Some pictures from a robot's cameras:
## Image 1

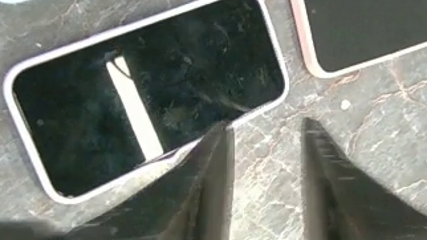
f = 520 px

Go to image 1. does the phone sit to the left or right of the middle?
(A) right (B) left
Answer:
B
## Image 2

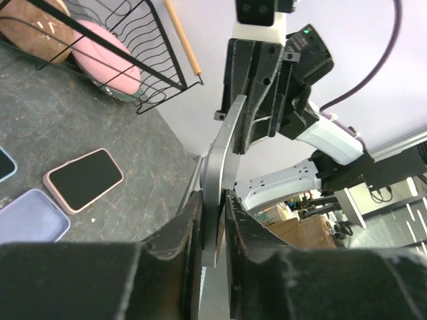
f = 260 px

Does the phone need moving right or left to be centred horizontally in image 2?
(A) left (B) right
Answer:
B
